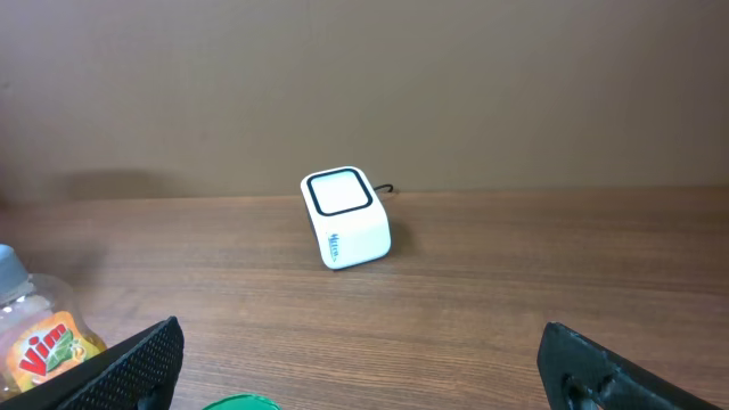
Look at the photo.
Operator: How far forward, along the gripper's axis, is the bottle from the tips of the jaws?
Robot: 116 millimeters
Operator: If the gripper were to line up with the bottle, would it shift left or right?
Robot: Left
Operator: Robot, how far up or down in your own frame do you need to shift to line up with the bottle?
Robot: Down by 119 millimeters
